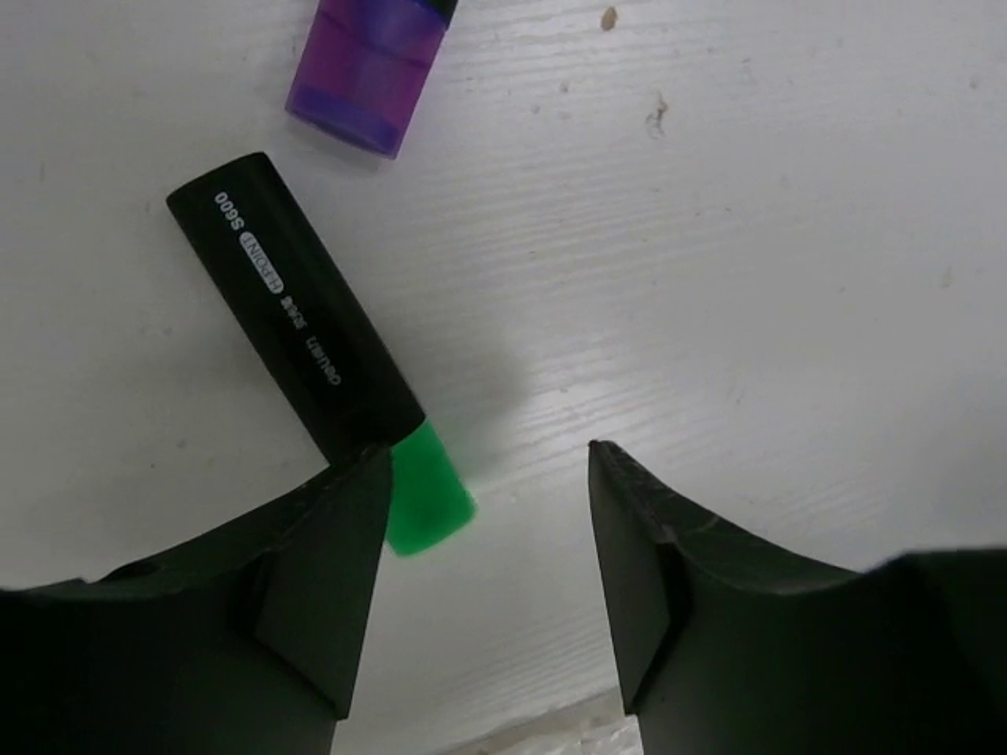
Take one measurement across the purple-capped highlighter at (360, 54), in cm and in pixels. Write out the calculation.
Physical size ≈ 2.5 cm
Edges: (311, 35), (423, 80)
Apparent size = √((423 - 311)² + (80 - 35)²) = 121 px
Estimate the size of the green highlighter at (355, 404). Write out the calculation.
Physical size ≈ 10.3 cm
Edges: (212, 172), (439, 541)
Apparent size = √((439 - 212)² + (541 - 172)²) = 433 px
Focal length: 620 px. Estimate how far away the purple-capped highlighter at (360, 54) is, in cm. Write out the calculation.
Depth = focal length × physical size / apparent size = 620 × 2.5 / 121 = 12.8 cm
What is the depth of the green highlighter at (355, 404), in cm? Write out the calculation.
Depth = focal length × physical size / apparent size = 620 × 10.3 / 433 = 14.7 cm
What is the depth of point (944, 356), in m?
0.214
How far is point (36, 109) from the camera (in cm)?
13.0
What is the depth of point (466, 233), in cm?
16.1
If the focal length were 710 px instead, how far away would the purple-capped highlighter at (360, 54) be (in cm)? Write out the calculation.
Depth = focal length × physical size / apparent size = 710 × 2.5 / 121 = 14.7 cm
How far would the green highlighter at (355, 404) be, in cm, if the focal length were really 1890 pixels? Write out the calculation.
Depth = focal length × physical size / apparent size = 1890 × 10.3 / 433 = 45.0 cm
